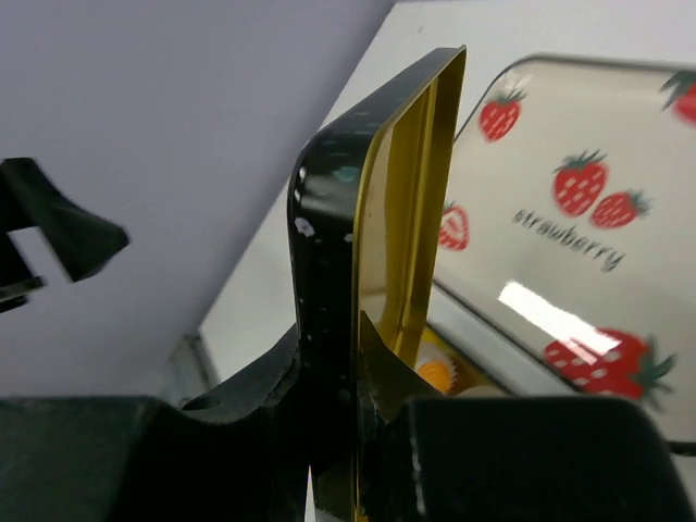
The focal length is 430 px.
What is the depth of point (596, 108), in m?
0.40
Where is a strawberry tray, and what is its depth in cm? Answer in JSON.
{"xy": [569, 216], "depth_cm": 38.2}
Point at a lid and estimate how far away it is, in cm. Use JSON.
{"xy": [356, 272], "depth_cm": 8.1}
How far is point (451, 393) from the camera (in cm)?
37.3
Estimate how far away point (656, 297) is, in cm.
31.3
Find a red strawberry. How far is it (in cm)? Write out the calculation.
Pixel: (581, 176)
Endpoints: (558, 205), (600, 155)
Span in pixels = sqrt((600 - 558)**2 + (205 - 155)**2) = 65 px
Actual span ~ 5.6 cm
Distance from the camera = focal length * actual span / span in pixels = 430 * 5.6 / 65 = 37.0 cm
